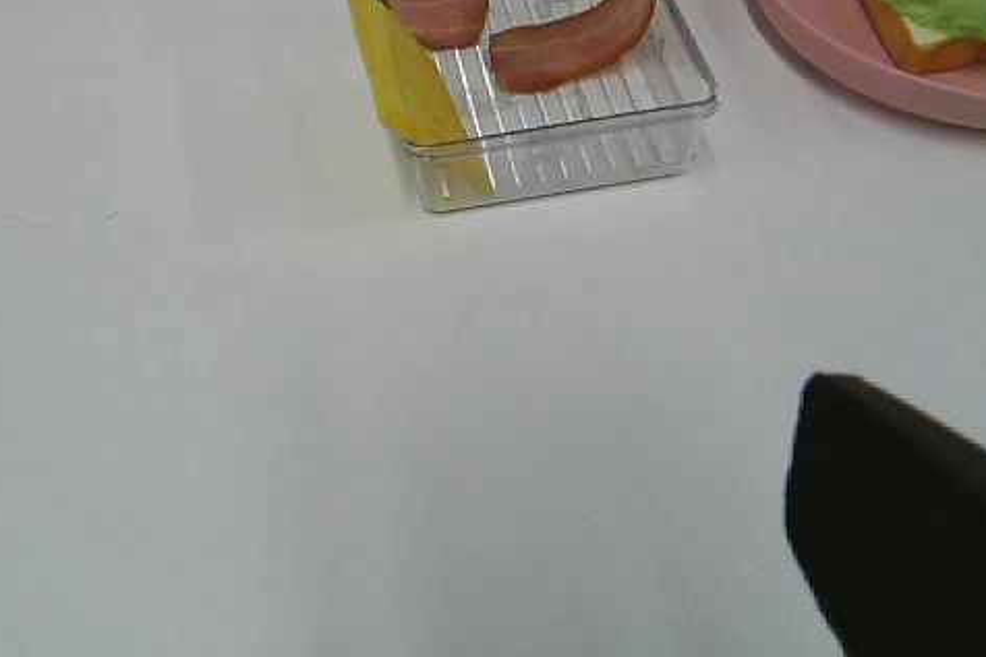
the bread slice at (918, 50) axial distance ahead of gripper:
35 cm.
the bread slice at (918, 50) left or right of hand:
Right.
